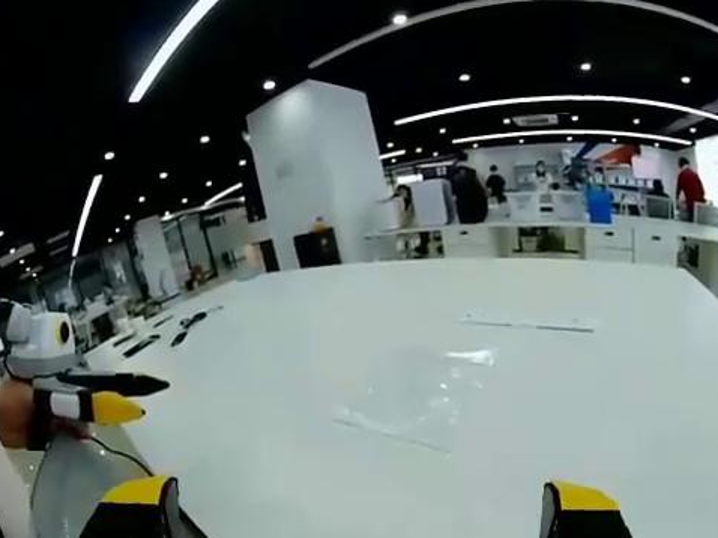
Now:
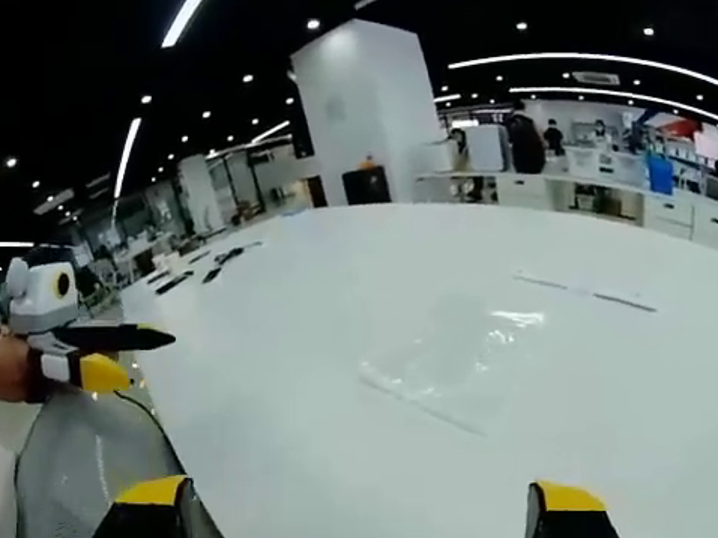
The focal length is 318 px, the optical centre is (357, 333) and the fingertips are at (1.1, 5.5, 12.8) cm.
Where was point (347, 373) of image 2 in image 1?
[321, 416]
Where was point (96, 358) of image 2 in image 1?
[107, 394]
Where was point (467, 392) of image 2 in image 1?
[432, 422]
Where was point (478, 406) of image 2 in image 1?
[444, 433]
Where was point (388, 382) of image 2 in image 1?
[358, 419]
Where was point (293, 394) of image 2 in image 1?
[276, 437]
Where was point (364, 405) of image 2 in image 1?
[340, 440]
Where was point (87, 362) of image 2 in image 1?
[99, 398]
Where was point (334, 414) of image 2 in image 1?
[314, 450]
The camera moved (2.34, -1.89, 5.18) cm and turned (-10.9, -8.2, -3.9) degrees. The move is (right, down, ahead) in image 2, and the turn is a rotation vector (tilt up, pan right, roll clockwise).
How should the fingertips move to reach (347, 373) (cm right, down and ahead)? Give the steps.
Match in image 1: (321, 416)
Lens distortion: too large to triangulate
Depth ~ 38.9 cm
Right of the camera = (x - centre x) * depth / focal length = (347 - 357) * 38.9 / 318 = -1.2 cm
Down from the camera = (y - centre y) * depth / focal length = (373 - 333) * 38.9 / 318 = 4.9 cm
From the fingertips = (right, down, depth) - fingertips = (-1.2, 4.9, 38.9) - (1.1, 5.5, 12.8) = (-2.3, -0.6, 26.1) cm
Between the fingers? no
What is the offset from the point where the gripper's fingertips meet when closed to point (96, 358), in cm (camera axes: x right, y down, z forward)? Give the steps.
Match in image 1: (107, 394)
Lens distortion: too large to triangulate
Depth ~ 19.3 cm
Right of the camera ~ -21.1 cm
Down from the camera ~ 2.0 cm
From the fingertips = (right, down, depth) - fingertips = (-21.1, 2.0, 19.3) - (1.1, 5.5, 12.8) = (-22.2, -3.5, 6.5) cm
Between the fingers? no
